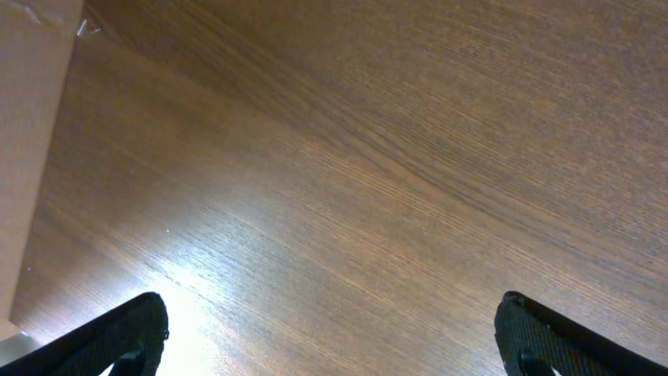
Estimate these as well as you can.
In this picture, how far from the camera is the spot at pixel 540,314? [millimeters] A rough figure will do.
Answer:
78 mm from the camera.
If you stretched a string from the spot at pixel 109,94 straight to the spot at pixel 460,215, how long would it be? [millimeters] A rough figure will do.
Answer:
Around 363 mm.
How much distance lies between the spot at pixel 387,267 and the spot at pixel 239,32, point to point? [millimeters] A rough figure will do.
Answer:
Best guess: 244 mm.
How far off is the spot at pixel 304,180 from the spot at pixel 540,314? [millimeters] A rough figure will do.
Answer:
Around 238 mm.
